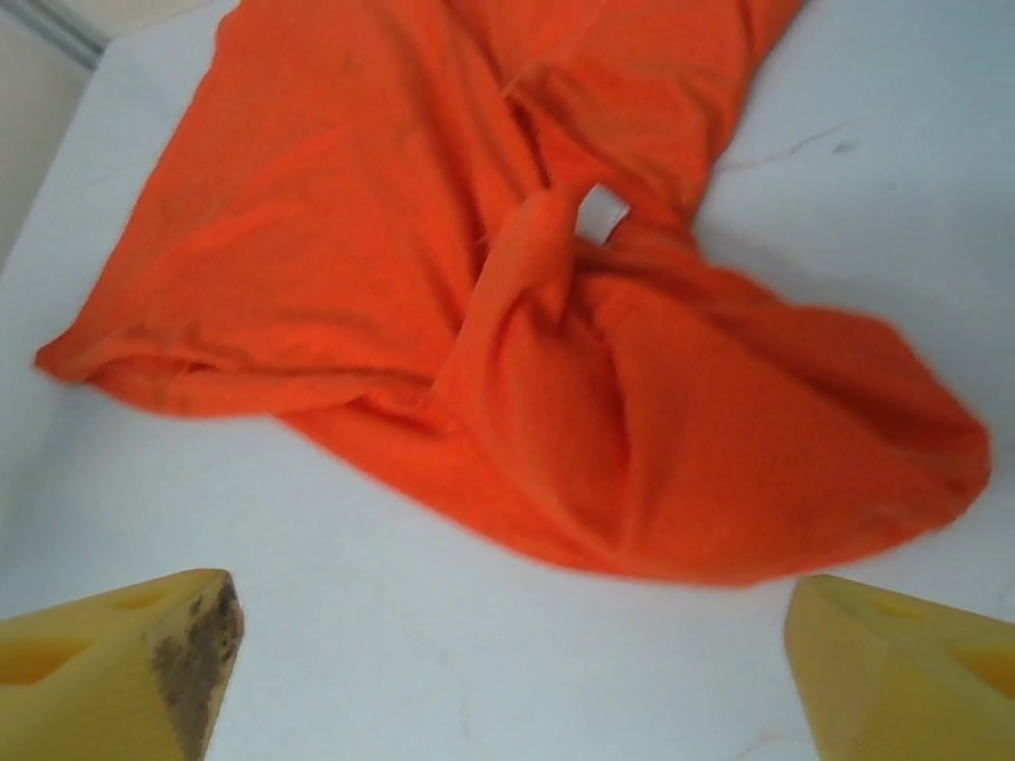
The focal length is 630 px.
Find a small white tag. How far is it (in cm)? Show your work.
Pixel: (600, 214)
Edges: (583, 235), (613, 195)
Apparent size = sqrt((613 - 583)^2 + (235 - 195)^2) = 50 px
Real size ≈ 2.0 cm
Distance = focal length * real size / apparent size = 630 * 2.0 / 50 = 25.2 cm
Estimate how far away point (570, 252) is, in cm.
21.9
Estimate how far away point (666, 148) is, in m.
0.264
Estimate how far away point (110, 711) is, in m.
0.068
